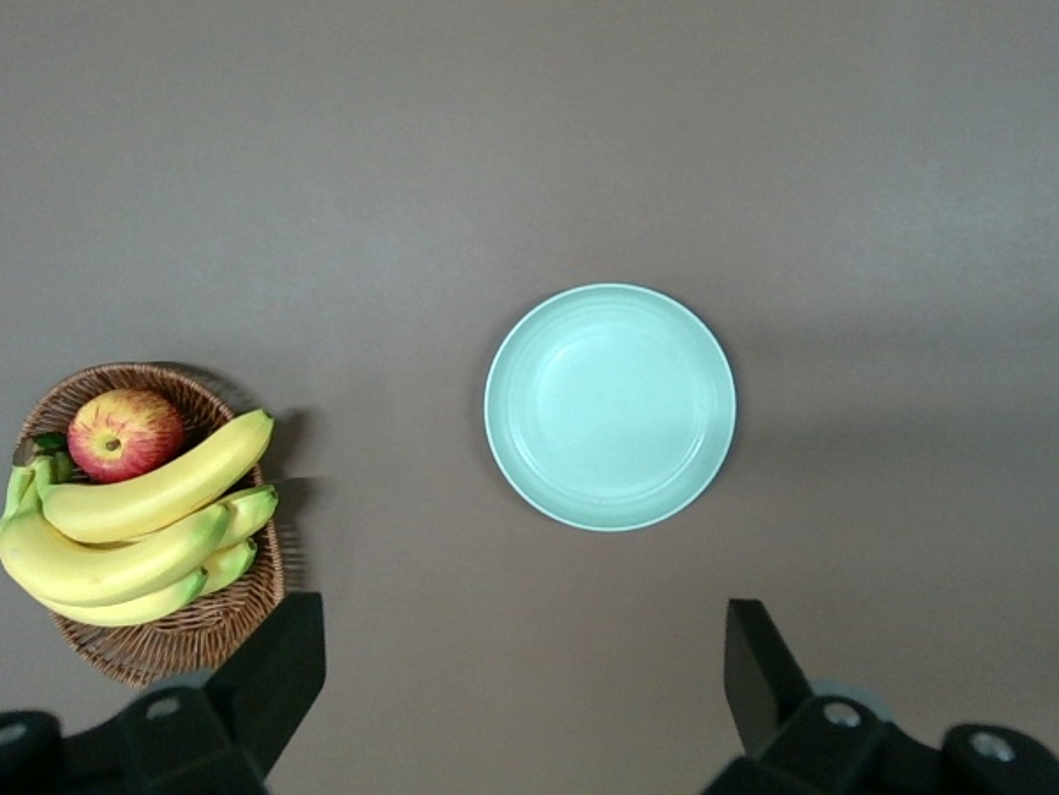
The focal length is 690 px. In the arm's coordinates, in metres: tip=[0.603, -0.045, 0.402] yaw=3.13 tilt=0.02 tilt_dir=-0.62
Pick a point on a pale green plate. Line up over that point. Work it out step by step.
Pale green plate: pixel (608, 388)
Spot straight below the gripper: (566, 418)
Gap right in the image: about 0.035 m
Gap up in the image: about 0.024 m
Image right, in the arm's axes = (cos(yaw), sin(yaw)) = (cos(3.13), sin(3.13)) = (-1.000, 0.012)
Image up, in the arm's axes = (-sin(yaw), cos(yaw)) = (-0.012, -1.000)
Move = gap right * image right + gap up * image up = 0.035 * (-1.000, 0.012) + 0.024 * (-0.012, -1.000) = (-0.035, -0.024) m
Goal = tip + move = (0.603, -0.045) + (-0.035, -0.024) = (0.568, -0.069) m
Length of the move = sqrt((-0.035)^2 + (-0.024)^2) = 0.042 m
Already lined up (within 0.02 m)? 0.042 >= 0.02, so no
